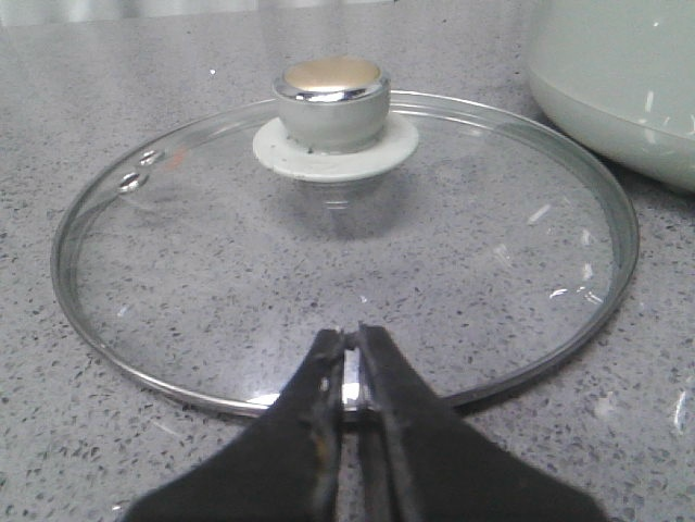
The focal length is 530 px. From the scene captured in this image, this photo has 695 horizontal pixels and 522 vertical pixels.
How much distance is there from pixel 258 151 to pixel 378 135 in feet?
0.167

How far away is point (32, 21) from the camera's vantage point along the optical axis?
58.6cm

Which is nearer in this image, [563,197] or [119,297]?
[119,297]

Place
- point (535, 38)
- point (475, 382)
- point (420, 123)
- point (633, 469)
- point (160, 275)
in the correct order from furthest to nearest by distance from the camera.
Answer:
point (420, 123) → point (535, 38) → point (160, 275) → point (475, 382) → point (633, 469)

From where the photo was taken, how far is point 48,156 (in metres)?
0.309

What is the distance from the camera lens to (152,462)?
14.8 cm

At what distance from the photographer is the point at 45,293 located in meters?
0.208

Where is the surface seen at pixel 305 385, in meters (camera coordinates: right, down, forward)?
(-0.007, 0.024, 0.087)

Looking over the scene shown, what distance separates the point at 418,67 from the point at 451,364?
29.6 centimetres

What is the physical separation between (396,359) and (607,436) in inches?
3.40

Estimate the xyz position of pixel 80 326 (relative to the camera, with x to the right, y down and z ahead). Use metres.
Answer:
(-0.093, 0.030, 0.188)

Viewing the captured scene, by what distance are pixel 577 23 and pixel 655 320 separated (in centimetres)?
13.3

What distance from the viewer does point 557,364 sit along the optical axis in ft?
0.554

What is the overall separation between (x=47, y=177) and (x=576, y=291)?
0.868 feet

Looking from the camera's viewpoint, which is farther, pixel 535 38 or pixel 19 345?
pixel 535 38

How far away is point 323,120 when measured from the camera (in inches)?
8.16

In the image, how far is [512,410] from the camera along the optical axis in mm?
155

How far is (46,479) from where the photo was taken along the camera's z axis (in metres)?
0.145

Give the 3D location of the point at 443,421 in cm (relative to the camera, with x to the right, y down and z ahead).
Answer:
(1.3, 2.5, 7.5)

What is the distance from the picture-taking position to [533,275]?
8.02 inches

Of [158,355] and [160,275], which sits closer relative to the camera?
[158,355]

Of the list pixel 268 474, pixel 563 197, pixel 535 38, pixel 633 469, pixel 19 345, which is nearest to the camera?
pixel 268 474
